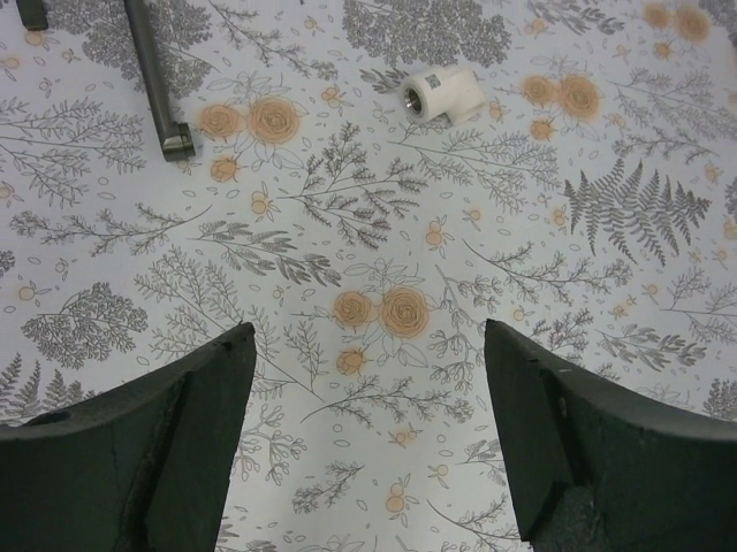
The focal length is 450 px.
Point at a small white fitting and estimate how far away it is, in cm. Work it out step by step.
Pixel: (439, 91)
Endpoints: (402, 95), (485, 95)
Apparent size = 485 - 402 = 83 px
Real size ~ 6.7 cm
Distance from the camera = focal length * real size / apparent size = 450 * 6.7 / 83 = 36.3 cm
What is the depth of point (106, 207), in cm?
31.6
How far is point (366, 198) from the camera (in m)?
0.36
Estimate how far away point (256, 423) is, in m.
0.31
